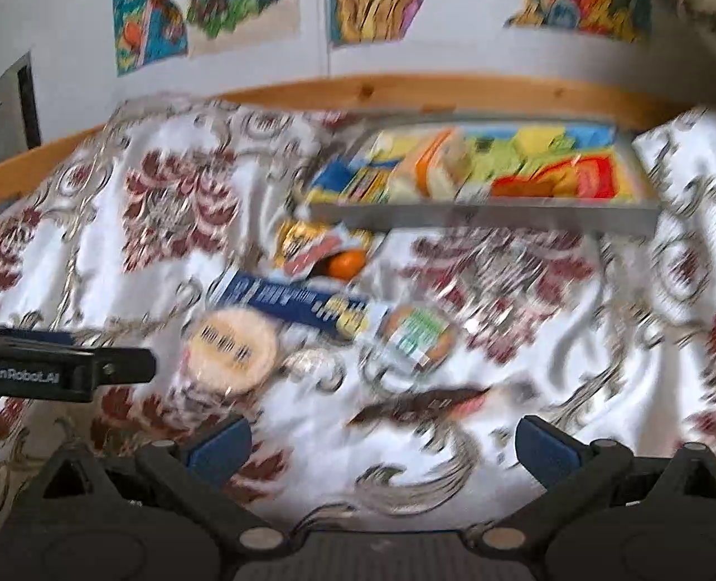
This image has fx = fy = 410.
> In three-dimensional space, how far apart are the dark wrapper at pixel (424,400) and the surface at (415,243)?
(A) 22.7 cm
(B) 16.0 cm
B
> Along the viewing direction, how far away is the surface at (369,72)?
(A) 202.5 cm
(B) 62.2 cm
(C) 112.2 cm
B
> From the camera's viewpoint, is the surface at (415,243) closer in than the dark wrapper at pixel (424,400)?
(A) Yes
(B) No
B
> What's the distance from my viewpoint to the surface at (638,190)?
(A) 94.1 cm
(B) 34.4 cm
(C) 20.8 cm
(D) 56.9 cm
B
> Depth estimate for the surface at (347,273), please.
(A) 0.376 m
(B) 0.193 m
A
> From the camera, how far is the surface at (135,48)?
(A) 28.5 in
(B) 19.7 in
A
